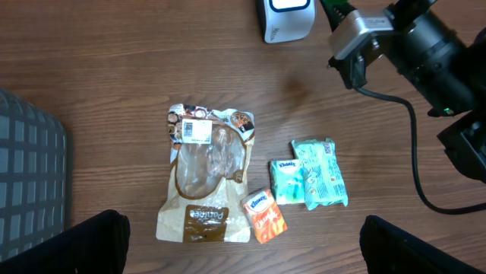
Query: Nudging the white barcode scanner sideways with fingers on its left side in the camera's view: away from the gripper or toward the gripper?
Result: Away from the gripper.
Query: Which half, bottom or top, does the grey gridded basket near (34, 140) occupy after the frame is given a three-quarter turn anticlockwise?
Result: Top.
